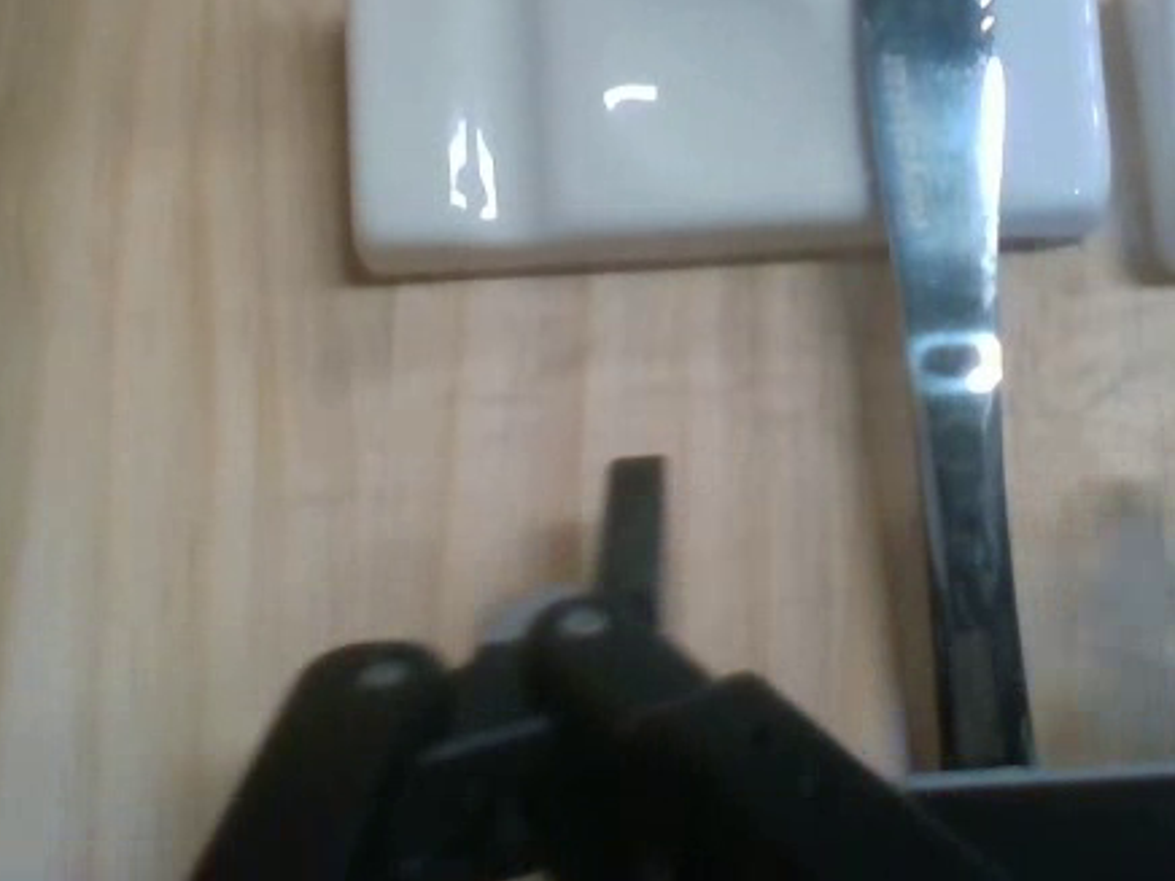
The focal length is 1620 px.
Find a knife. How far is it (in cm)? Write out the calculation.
Position in the image: (925, 41)
Edges: (877, 183), (1000, 171)
Span in the image = √((1000 − 877)² + (183 − 171)²) = 124 px
True span ≈ 1.6 cm
Depth = focal length × true span / span in the image = 1620 × 1.6 / 124 = 20.9 cm
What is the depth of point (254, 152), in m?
0.238
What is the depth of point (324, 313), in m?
0.231
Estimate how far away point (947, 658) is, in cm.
20.4
